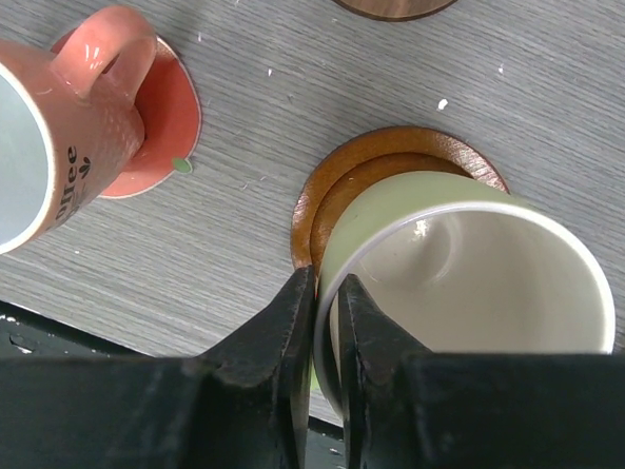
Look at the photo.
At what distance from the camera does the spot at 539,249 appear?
13.8 centimeters
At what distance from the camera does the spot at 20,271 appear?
25.6 centimeters
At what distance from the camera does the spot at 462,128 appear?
20.9 centimeters
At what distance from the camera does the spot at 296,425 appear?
10.1 centimeters
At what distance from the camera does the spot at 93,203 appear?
23.9 centimeters
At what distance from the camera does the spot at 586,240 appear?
22.1 centimeters
